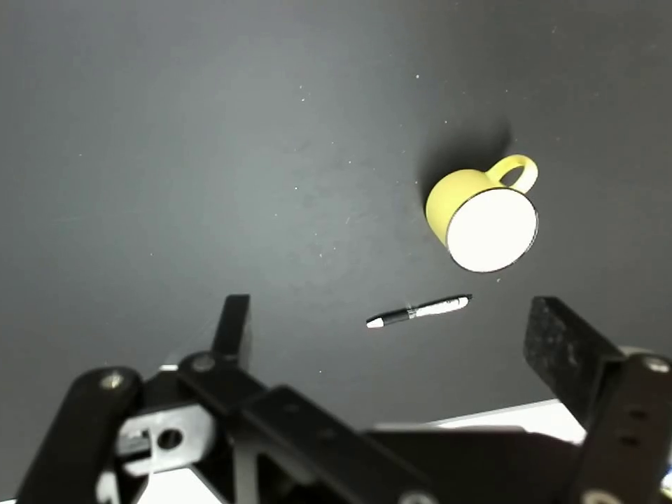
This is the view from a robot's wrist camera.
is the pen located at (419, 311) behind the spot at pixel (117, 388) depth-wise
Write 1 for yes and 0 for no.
1

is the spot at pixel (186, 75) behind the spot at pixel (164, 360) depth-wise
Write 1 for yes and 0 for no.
0

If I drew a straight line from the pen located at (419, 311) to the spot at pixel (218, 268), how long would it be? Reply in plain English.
I get 26.3 cm.

